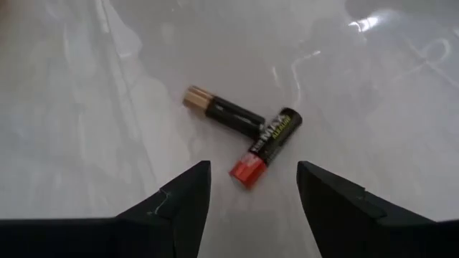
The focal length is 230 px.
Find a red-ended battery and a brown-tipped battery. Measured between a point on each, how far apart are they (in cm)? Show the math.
Red-ended battery: at (249, 168), depth: about 11.7 cm
Brown-tipped battery: at (206, 103), depth: about 13.4 cm
Difference across the image: about 4.2 cm
Depth difference = 13.4 - 11.7 = 1.7 cm
Distance = sqrt(difference across the image^2 + depth difference^2) = sqrt(4.2^2 + 1.7^2) = 4.5 cm
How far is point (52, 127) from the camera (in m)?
0.149
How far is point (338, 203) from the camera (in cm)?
7.1
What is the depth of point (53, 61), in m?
0.172
